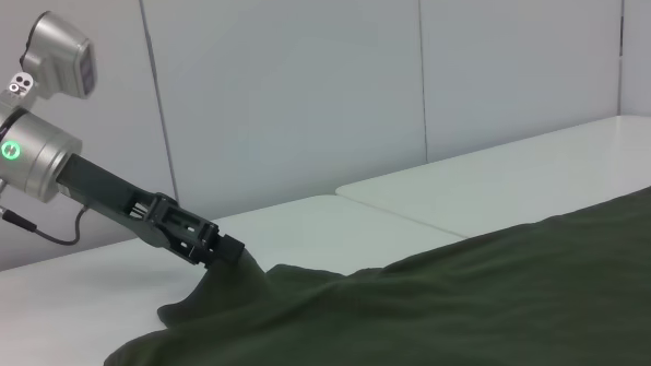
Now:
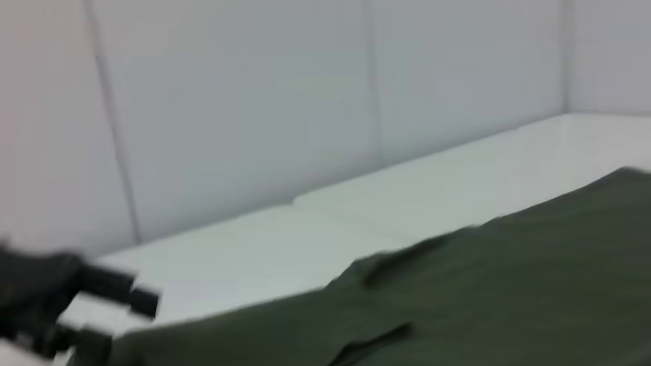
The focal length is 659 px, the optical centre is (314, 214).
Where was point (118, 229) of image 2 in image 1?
hidden
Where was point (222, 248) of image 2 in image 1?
[264, 235]
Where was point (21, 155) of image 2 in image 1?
[68, 133]
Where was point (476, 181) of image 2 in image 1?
[527, 180]
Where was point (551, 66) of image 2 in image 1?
[606, 65]
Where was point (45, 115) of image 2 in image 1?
[93, 94]
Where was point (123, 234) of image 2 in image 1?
hidden
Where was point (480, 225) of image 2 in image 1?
[534, 223]
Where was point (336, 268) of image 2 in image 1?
[383, 260]
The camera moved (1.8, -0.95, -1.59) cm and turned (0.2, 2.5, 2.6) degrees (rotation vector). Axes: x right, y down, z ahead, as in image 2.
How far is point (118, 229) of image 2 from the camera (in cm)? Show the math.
Match in image 1: hidden, so can't triangulate
Depth ≈ 83.5 cm
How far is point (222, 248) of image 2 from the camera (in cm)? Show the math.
Match in image 1: (264, 235)
Lens distortion: small
Without the rotation = (264, 235) rotated by (-0.2, -2.5, -2.6) degrees = (236, 240)
Disparity in x = 236 - 222 = 14 px
Pixels from centre = 236 - 314 = -78 px
Depth = (focal length · move right - pixels from centre · move ahead) / disparity = (659 · 1.8 - (-78) · (-1.59)) / 14 = (1186.2 - 124.02) / 14 = 1062.18 / 14 = 75.9 cm
